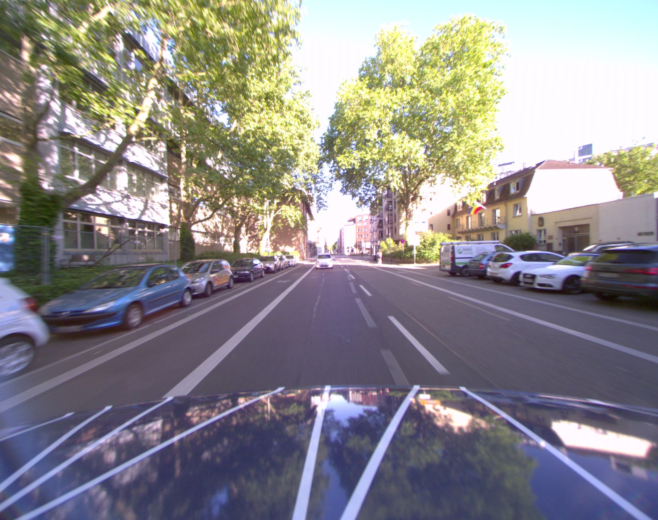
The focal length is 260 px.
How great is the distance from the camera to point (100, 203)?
15.1 m

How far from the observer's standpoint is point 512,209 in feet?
110

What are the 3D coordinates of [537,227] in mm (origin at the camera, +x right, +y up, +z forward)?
(23870, 3730, 29987)

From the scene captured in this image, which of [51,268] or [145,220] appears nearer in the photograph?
[51,268]

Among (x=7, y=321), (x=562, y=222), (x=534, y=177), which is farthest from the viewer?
(x=534, y=177)

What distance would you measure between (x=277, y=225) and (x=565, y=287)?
40.6 meters

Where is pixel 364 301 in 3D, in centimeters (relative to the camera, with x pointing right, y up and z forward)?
(115, -136, 871)

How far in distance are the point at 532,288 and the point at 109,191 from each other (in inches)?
876

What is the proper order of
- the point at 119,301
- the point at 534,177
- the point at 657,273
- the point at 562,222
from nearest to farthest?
the point at 119,301 < the point at 657,273 < the point at 562,222 < the point at 534,177

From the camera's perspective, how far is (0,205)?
1143 cm

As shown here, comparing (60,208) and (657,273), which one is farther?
(60,208)

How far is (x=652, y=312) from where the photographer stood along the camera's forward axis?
6763mm

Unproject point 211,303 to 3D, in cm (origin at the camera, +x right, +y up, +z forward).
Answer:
(-418, -155, 935)

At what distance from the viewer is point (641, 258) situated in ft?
21.7

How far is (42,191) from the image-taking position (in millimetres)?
8842

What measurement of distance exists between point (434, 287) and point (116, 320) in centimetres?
1120

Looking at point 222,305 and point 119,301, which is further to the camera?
point 222,305

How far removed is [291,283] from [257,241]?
36.0m

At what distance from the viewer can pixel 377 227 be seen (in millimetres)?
70541

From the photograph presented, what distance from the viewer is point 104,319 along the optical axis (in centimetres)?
531

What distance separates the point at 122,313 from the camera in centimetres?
562

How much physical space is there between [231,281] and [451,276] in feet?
43.3

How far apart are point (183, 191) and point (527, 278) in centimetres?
1972
